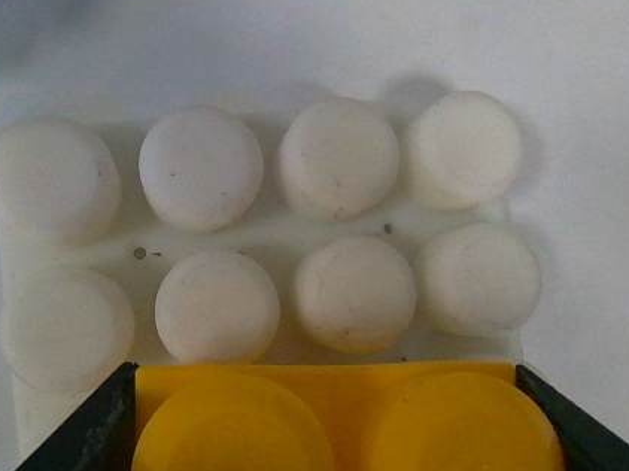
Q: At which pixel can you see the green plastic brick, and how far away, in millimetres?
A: Not in this picture
Q: 90 mm: is the spot at (x=528, y=72) farther than that from the camera?
A: Yes
Q: Order the spot at (x=79, y=438) and the white studded plastic plate at (x=279, y=243) by distance to the camera: which is closest?
A: spot at (x=79, y=438)
Q: depth of the spot at (x=334, y=190)
[millimetres]
A: 136
Q: What's nearer the camera in this picture, the spot at (x=626, y=257) or the orange-yellow two-stud plastic brick at (x=333, y=400)?
A: orange-yellow two-stud plastic brick at (x=333, y=400)
